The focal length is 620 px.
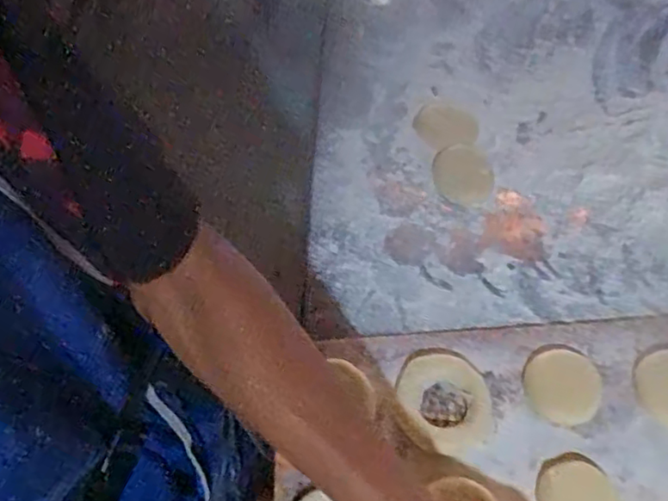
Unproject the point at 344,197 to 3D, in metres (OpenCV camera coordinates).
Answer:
(0.011, -0.053, 0.611)

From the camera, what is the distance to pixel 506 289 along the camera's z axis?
1.814 ft

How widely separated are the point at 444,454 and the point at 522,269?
0.185 metres

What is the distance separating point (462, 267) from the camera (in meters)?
0.565

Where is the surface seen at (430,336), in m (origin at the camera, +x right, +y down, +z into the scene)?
(0.083, 0.074, 0.530)

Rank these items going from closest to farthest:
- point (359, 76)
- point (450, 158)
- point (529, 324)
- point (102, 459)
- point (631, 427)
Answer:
1. point (102, 459)
2. point (631, 427)
3. point (529, 324)
4. point (450, 158)
5. point (359, 76)

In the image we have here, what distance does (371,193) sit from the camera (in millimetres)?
610

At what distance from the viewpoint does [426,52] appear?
70.0 centimetres

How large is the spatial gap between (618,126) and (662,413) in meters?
0.287

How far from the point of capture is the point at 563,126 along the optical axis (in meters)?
0.629

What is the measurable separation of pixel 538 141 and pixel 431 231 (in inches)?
6.13

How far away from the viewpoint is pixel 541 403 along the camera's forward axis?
1.633 ft

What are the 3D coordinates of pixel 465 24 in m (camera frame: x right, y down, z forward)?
(0.156, -0.268, 0.731)

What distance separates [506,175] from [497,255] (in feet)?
0.322

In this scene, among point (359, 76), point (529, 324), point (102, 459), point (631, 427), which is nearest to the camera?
point (102, 459)

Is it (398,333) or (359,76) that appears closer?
(398,333)

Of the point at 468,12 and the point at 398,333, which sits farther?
the point at 468,12

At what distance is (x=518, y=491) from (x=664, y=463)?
0.116 meters

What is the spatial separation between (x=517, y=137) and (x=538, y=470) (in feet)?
1.081

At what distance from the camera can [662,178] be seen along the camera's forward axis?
596 millimetres

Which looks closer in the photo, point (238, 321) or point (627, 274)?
point (238, 321)

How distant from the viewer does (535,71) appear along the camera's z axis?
67.5cm

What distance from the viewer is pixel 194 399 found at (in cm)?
41.8
